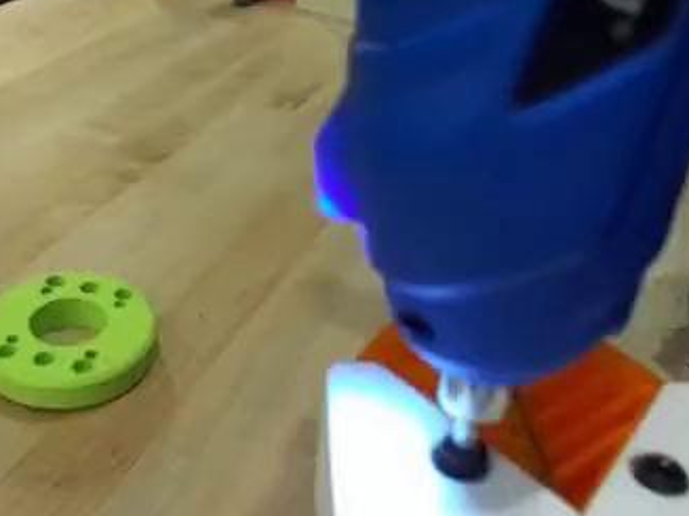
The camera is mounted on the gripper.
Input: Give the pixel coordinates of the screwdriver.
Output: [529, 91]
